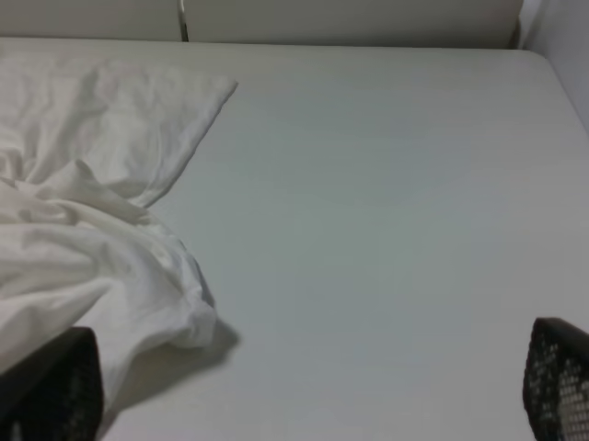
Distance of the spot at [286, 267] from camera < 24 cm? True or false?
false
please estimate depth for the spot at [340, 280]
Estimated at 42.6 cm.
I want to know how far the spot at [287, 286] is from the camera.
Depth: 42.2 cm.
Distance, the spot at [570, 208] to the spot at [566, 77]?
I'd say 21.4 cm.
Work out how far the spot at [570, 208] is from the camera's viewpoint.
About 48.5 cm.
